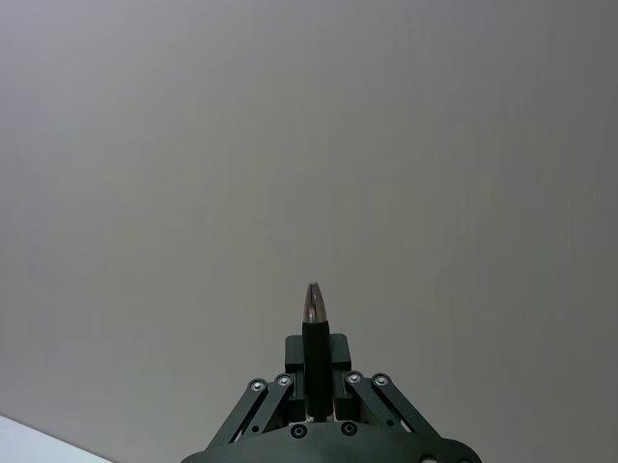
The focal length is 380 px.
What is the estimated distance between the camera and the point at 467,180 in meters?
0.254

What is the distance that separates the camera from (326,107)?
0.289m

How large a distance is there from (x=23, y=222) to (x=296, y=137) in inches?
16.56

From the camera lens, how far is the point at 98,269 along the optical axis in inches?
17.62

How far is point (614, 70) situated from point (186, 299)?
381 mm

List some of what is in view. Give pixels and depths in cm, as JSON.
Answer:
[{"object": "black pen", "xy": [314, 310], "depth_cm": 14.7}]

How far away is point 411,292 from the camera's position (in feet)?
0.926

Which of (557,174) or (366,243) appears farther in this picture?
(366,243)

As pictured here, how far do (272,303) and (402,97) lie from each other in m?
0.201

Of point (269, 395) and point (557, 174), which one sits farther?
point (557, 174)

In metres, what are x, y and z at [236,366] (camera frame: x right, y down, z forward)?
(-0.069, 0.132, 0.373)

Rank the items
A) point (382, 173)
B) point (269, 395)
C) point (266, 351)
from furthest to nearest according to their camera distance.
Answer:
point (266, 351), point (382, 173), point (269, 395)

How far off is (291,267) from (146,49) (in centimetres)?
24.8

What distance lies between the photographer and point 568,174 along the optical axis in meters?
0.227

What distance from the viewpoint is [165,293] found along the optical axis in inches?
15.99

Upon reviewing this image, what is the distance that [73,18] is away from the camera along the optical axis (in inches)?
15.31

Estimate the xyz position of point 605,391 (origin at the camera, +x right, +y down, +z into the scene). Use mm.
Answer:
(185, 98, 233)

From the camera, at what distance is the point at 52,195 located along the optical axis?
45.9 cm
